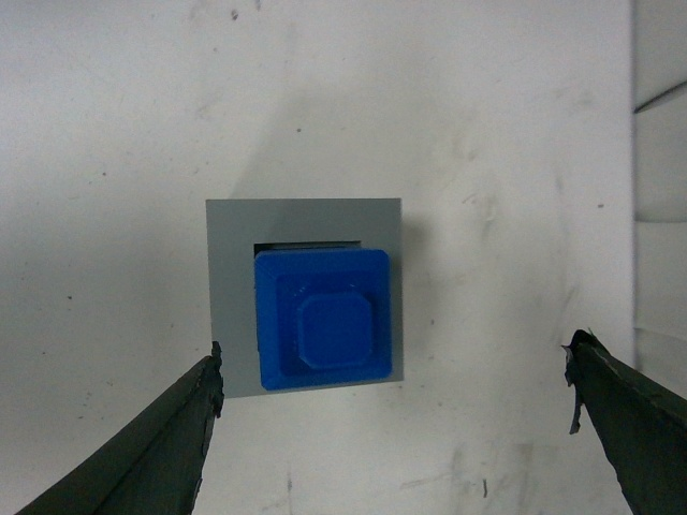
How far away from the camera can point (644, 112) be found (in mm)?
306

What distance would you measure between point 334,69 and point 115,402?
9.57 inches

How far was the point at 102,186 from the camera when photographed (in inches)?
9.48

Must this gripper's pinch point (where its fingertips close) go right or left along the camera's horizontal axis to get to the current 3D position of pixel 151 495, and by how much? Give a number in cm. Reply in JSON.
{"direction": "left", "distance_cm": 4.0}

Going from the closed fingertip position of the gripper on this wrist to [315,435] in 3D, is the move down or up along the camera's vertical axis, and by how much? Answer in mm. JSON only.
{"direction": "down", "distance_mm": 93}

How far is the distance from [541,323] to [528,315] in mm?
13

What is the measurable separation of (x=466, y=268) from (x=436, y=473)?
0.490 ft

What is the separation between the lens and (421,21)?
0.285m

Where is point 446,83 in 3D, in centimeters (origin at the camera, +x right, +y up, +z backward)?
(6.9, 12.2, -28.9)

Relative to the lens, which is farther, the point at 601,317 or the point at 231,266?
the point at 601,317

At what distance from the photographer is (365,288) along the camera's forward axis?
13.9cm

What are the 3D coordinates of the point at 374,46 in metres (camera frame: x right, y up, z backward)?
(0.020, 0.141, -0.277)

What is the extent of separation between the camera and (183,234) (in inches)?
9.98

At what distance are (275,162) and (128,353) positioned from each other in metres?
0.143

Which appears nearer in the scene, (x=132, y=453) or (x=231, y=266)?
(x=132, y=453)

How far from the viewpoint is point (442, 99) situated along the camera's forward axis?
288 millimetres

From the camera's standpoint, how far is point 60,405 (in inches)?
9.50

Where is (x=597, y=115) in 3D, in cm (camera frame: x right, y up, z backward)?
(19.3, 11.2, -32.2)

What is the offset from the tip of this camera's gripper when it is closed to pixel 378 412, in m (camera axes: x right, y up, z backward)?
(0.016, -0.081, -0.193)

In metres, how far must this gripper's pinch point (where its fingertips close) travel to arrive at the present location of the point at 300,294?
0.042

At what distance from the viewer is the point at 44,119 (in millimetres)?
231

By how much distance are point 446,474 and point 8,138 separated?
0.346 m

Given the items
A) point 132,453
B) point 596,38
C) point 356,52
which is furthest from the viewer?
point 596,38

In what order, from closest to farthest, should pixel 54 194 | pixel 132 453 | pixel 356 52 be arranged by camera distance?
pixel 132 453 → pixel 54 194 → pixel 356 52

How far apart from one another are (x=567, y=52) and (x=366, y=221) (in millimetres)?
236

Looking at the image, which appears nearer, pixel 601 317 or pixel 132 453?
pixel 132 453

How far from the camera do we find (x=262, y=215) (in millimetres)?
190
